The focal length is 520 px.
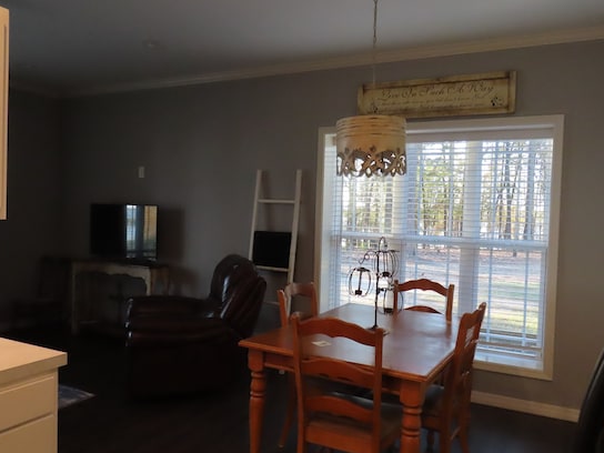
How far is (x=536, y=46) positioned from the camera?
3485mm

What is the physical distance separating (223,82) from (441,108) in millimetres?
2014

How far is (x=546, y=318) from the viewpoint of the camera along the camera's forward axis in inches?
138

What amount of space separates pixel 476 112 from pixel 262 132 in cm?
180

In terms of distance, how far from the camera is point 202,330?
3596 millimetres

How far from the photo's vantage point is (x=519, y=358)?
146 inches

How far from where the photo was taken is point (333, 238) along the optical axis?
4.36 m

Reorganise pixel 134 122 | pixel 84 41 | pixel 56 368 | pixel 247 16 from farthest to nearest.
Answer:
1. pixel 134 122
2. pixel 84 41
3. pixel 247 16
4. pixel 56 368

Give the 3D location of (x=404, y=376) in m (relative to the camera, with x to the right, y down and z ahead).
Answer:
(0.41, 0.60, 2.07)

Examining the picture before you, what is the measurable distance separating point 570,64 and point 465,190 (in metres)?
1.05

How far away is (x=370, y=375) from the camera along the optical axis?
2.09 metres

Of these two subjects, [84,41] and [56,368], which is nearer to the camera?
[56,368]

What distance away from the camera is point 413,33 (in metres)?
3.48

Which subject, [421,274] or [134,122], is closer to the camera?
[421,274]

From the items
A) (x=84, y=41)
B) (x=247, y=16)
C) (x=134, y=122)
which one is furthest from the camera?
(x=134, y=122)

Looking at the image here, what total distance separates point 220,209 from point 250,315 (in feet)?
4.33

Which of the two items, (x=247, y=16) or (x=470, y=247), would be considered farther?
(x=470, y=247)

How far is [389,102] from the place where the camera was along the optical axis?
3.93 metres

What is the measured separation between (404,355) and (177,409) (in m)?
1.85

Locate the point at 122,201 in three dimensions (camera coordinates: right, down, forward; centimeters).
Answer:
(-187, -26, 536)

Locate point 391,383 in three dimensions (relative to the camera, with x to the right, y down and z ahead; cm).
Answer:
(37, 66, 217)

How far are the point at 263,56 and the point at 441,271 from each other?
2175 millimetres

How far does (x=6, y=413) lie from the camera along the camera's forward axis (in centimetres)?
158
